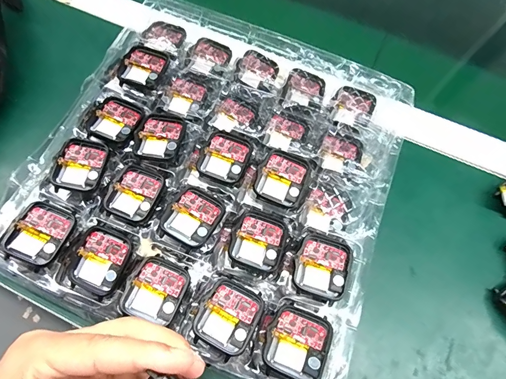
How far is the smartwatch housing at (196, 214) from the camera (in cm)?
24.1
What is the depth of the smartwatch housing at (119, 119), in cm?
27.0
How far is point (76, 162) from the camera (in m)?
0.249
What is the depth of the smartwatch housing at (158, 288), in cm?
21.9
